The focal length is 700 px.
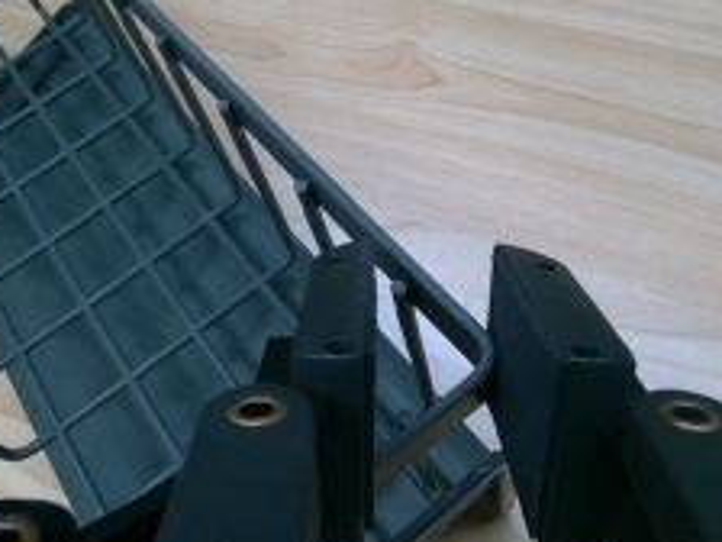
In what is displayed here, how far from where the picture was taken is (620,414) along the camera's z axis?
0.239 feet

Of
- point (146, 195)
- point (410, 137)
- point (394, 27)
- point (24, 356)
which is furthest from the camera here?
point (394, 27)

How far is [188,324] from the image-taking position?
0.633ft

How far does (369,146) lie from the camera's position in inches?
9.99

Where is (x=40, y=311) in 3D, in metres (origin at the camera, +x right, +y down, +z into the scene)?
(-0.099, 0.013, 0.218)

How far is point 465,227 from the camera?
228 mm

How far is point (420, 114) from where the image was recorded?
0.26 metres

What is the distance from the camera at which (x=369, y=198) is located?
242mm

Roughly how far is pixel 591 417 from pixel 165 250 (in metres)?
0.16

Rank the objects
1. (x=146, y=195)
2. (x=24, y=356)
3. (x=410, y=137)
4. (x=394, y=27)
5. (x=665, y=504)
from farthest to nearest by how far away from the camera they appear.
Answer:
(x=394, y=27)
(x=410, y=137)
(x=146, y=195)
(x=24, y=356)
(x=665, y=504)

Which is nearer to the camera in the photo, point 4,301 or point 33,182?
point 4,301

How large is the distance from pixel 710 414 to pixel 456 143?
188mm

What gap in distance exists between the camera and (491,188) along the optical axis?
0.23 metres

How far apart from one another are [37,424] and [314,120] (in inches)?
5.53

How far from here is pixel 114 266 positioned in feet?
0.72

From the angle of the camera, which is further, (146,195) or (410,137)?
(410,137)

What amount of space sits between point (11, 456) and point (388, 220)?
0.13 m

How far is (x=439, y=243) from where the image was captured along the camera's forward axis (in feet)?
0.74

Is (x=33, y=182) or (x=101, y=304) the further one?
(x=33, y=182)

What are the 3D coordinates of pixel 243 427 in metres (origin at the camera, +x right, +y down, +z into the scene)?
(-0.011, 0.015, 0.066)

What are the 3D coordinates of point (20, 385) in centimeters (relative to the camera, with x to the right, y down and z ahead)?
(-10.5, 3.5, 21.7)
